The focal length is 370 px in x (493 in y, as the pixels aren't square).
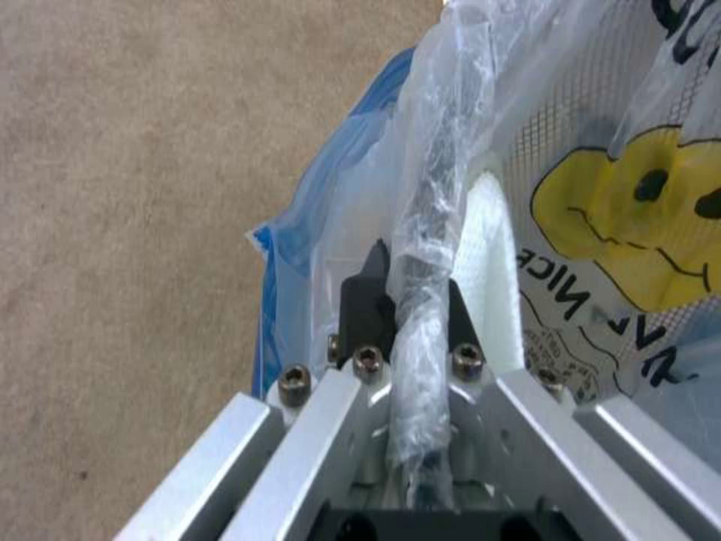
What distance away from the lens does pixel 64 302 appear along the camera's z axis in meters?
0.367

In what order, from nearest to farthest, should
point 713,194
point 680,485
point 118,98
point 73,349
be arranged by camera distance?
point 680,485 → point 713,194 → point 73,349 → point 118,98

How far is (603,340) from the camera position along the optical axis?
23.3 cm

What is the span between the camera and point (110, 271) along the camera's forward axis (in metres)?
0.386

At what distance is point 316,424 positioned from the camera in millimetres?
78

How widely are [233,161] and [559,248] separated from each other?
383 mm

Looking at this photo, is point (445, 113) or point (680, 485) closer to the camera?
point (680, 485)

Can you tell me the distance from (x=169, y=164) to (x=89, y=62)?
15.4cm

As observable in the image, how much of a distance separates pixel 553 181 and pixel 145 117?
1.532 ft

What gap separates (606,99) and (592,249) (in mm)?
71

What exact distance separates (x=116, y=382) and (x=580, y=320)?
411 millimetres

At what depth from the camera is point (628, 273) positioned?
0.207 meters

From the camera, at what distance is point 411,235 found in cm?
11.1

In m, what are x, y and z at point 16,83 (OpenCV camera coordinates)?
(-0.411, -0.169, 0.426)

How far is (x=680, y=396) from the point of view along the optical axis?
20.2cm

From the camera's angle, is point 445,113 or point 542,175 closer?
point 445,113

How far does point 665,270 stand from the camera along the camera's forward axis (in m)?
0.195

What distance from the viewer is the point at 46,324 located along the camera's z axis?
0.358 meters

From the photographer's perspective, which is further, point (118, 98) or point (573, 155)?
point (118, 98)

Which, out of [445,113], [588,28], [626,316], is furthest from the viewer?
[626,316]

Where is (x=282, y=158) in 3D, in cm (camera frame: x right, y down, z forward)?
(-10.3, -11.1, 47.4)

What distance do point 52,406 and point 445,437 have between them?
40.5 cm

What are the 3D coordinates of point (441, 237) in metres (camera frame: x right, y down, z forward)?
(0.025, -0.008, 0.111)
